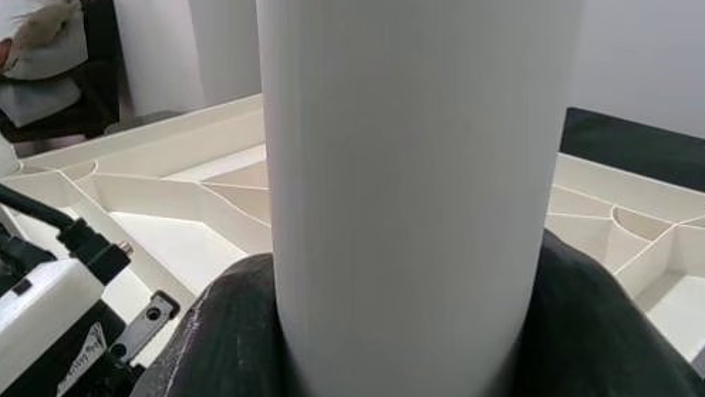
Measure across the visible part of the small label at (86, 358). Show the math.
True size ≈ 2.3 cm
Edges: (69, 391), (102, 331)
Apparent size = √((102 − 69)² + (391 − 331)²) = 68 px
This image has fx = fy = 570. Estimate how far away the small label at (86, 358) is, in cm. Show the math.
Depth = focal length × true size / apparent size = 570 × 2.3 / 68 = 19.3 cm
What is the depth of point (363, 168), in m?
0.06
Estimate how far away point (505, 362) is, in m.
0.07
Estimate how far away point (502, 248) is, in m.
0.06
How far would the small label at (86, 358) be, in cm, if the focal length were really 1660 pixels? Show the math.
Depth = focal length × true size / apparent size = 1660 × 2.3 / 68 = 56.1 cm
